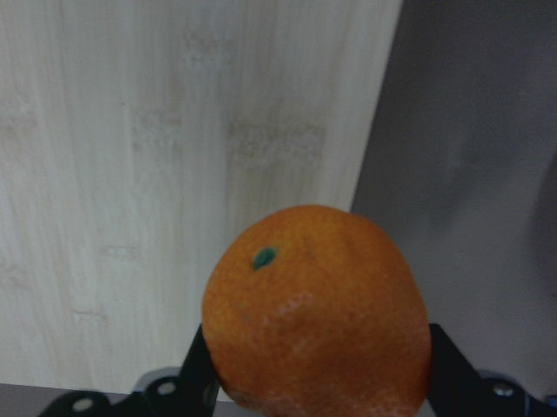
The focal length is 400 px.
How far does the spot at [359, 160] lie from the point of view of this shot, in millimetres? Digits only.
162

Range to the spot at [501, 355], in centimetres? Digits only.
24.1

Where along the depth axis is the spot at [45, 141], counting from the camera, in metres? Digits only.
0.163

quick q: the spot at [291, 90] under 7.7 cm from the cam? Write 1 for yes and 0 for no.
0

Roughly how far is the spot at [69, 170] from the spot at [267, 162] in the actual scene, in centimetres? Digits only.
8.3

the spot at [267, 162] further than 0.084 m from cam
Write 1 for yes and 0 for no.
1

